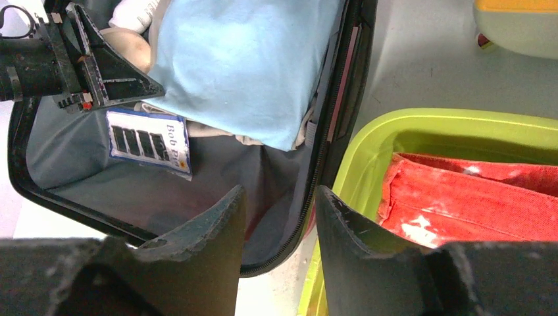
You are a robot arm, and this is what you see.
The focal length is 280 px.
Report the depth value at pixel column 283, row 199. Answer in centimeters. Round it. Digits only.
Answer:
32
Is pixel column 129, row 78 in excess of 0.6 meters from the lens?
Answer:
no
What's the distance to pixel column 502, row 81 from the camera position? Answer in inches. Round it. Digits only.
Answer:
12
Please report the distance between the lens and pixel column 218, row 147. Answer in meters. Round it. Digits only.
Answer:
0.36
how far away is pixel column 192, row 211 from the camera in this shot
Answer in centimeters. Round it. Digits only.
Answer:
32
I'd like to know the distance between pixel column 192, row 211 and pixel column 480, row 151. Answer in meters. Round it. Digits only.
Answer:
0.31
